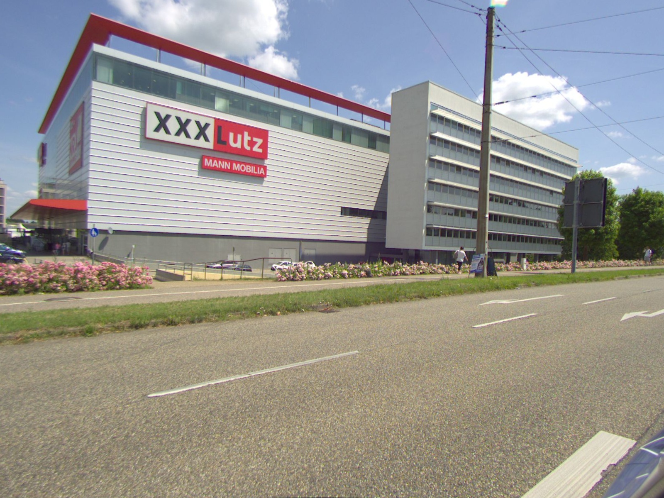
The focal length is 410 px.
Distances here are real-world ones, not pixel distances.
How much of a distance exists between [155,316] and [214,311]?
1154 millimetres

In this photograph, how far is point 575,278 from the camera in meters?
20.2

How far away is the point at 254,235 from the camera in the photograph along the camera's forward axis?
2483 inches

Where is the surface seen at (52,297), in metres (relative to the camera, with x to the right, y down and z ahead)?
(-6.70, 1.12, 9.71)

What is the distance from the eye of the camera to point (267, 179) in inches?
2521

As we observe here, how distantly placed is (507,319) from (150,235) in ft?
172

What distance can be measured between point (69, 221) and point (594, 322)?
6593 centimetres

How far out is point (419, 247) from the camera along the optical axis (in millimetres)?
62994

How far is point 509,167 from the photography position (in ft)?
258

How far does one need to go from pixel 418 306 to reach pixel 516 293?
16.9ft

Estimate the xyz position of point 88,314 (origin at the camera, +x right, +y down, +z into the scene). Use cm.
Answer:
(-443, 114, 740)

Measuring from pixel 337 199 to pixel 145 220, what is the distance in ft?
109

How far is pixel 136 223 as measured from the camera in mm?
51816

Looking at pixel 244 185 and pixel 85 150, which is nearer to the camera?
pixel 85 150

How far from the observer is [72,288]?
35.9 ft

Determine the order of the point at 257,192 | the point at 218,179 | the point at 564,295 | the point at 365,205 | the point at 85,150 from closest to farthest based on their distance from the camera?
the point at 564,295
the point at 85,150
the point at 218,179
the point at 257,192
the point at 365,205

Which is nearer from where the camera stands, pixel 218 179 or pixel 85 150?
pixel 85 150

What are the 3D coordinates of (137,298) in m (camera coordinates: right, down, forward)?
(-4.73, 1.15, 9.91)

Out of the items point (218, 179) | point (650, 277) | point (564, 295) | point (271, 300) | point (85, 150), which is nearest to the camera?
point (271, 300)

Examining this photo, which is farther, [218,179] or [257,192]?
[257,192]

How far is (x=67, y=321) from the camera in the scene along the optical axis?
6.87 metres

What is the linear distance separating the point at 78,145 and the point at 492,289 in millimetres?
56683

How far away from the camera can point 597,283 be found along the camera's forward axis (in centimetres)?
1902
